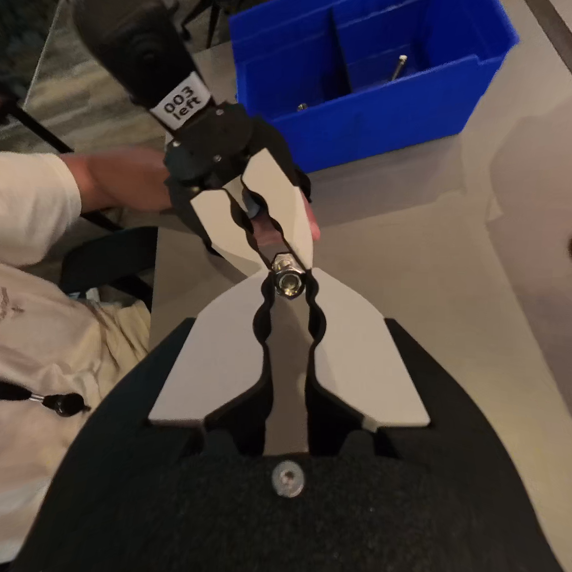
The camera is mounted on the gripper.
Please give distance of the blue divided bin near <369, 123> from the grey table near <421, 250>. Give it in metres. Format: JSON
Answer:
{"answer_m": 0.156}
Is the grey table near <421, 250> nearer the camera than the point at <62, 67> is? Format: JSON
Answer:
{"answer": true}
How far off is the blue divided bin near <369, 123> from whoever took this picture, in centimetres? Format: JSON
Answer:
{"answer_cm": 30.8}
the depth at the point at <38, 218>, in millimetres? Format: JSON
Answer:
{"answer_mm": 384}
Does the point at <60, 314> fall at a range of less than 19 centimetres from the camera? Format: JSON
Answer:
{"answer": false}
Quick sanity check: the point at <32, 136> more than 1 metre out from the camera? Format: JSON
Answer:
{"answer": true}
